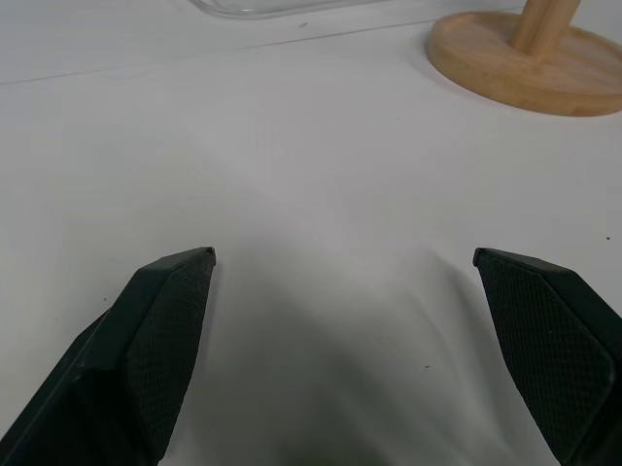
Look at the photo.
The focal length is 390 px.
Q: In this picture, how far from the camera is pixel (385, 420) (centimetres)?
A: approximately 9.4 cm
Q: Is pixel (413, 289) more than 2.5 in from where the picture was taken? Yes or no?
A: yes
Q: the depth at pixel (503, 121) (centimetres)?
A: approximately 19.8 cm
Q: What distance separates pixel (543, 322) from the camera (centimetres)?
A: approximately 7.3 cm
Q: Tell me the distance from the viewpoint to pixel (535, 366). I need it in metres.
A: approximately 0.075 m
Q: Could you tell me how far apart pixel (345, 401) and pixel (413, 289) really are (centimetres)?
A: approximately 4.0 cm
